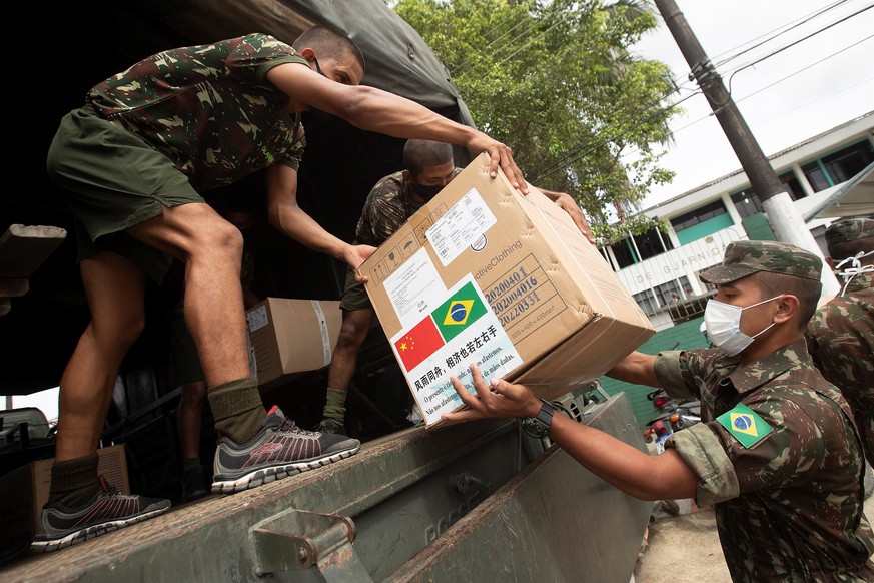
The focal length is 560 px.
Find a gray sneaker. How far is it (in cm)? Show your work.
Position in the image: (275, 454)
Opposite edges: (213, 469), (357, 440)
Size in pixels = sqrt((357 - 213)**2 + (469 - 440)**2) = 147 px
True size ~ 24.5 cm
Distance from the camera = focal length * true size / size in pixels = 560 * 24.5 / 147 = 93.3 cm
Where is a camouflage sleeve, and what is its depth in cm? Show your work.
Position in the image: (776, 452)
Opposite edges: (690, 466), (848, 424)
Size in pixels = sqrt((848 - 690)**2 + (466 - 424)**2) = 163 px
True size ~ 29.0 cm
Distance from the camera = focal length * true size / size in pixels = 560 * 29.0 / 163 = 99.6 cm
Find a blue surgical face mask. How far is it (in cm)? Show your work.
Position in the image: (729, 326)
Opposite edges: (704, 324), (776, 323)
Size in pixels = sqrt((776 - 704)**2 + (324 - 323)**2) = 72 px
True size ~ 16.1 cm
Distance from the camera = focal length * true size / size in pixels = 560 * 16.1 / 72 = 125.2 cm
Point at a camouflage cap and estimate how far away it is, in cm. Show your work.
Position in the image: (763, 261)
Opposite edges: (701, 272), (821, 259)
Size in pixels = sqrt((821 - 701)**2 + (272 - 259)**2) = 121 px
True size ~ 26.4 cm
Distance from the camera = focal length * true size / size in pixels = 560 * 26.4 / 121 = 122.2 cm
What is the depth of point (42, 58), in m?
1.533
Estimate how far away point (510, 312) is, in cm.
98.8
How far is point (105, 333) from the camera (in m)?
1.053
